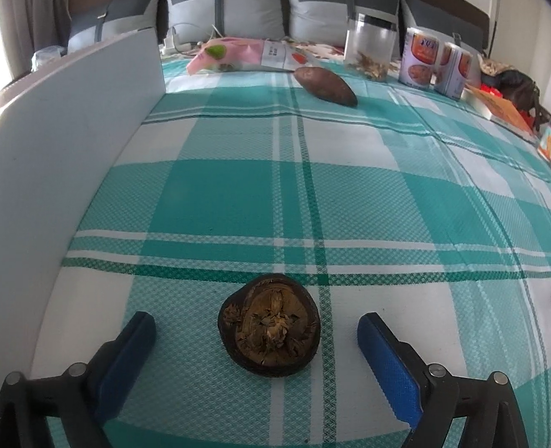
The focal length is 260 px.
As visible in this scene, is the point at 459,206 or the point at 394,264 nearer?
the point at 394,264

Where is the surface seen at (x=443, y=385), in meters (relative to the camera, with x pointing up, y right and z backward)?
(-0.048, 0.054, -0.056)

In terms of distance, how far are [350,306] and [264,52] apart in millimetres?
368

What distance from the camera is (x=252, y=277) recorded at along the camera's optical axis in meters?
0.128

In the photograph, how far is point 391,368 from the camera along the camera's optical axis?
7.6cm

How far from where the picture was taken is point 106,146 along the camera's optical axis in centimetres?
17.5

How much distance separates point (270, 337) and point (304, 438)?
0.049m

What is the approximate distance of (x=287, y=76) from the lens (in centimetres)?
33.7

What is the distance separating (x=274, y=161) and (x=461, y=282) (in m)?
0.155

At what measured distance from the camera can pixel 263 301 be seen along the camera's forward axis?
0.311 ft

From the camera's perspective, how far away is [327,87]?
10.59 inches

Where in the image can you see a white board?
(26, 183)

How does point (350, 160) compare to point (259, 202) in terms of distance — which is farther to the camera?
point (350, 160)

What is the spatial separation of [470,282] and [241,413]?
0.152 meters

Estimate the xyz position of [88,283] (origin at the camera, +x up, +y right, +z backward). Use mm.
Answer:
(-32, -106, -116)

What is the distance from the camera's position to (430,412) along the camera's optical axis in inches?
1.82

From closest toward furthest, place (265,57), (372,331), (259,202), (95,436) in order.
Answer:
1. (95,436)
2. (372,331)
3. (259,202)
4. (265,57)

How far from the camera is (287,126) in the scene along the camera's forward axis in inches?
9.04
